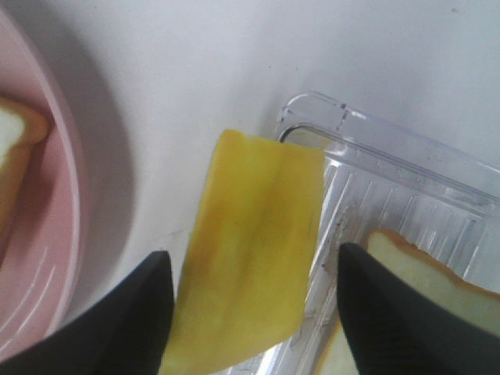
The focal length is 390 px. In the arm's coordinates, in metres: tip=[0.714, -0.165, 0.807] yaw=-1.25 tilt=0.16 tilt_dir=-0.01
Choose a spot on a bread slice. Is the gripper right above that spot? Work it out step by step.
Bread slice: at (23, 125)
Where the gripper would land: (248, 261)
Error right in the picture ≈ -0.081 m
Error up in the picture ≈ 0.042 m
Picture right, in the arm's axes = (cos(yaw), sin(yaw)) = (cos(-1.25), sin(-1.25)) = (0.315, -0.949)
Picture up, in the arm's axes = (-sin(yaw), cos(yaw)) = (0.949, 0.315)
Move = error right * picture right + error up * picture up = -0.081 * (0.315, -0.949) + 0.042 * (0.949, 0.315) = (0.014, 0.090) m
Target = tip + move = (0.714, -0.165) + (0.014, 0.090) = (0.728, -0.075) m
Distance to move = sqrt(0.014^2 + 0.090^2) = 0.091 m
Lined up (within 0.02 m)? 0.091 >= 0.02, so no
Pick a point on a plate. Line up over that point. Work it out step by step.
Plate: at (42, 241)
Where the gripper would land: (248, 261)
Error right in the picture ≈ -0.084 m
Error up in the picture ≈ -0.009 m (measured in the arm's xy plane; from this camera angle, the point appears above the landing spot)
Picture right, in the arm's axes = (cos(yaw), sin(yaw)) = (cos(-1.25), sin(-1.25)) = (0.315, -0.949)
Picture up, in the arm's axes = (-sin(yaw), cos(yaw)) = (0.949, 0.315)
Move = error right * picture right + error up * picture up = -0.084 * (0.315, -0.949) + (-0.009) * (0.949, 0.315) = (-0.035, 0.077) m
Target = tip + move = (0.714, -0.165) + (-0.035, 0.077) = (0.679, -0.088) m
Distance to move = sqrt((-0.035)^2 + 0.077^2) = 0.085 m
Lined up already (within 0.02 m)? 0.085 >= 0.02, so no
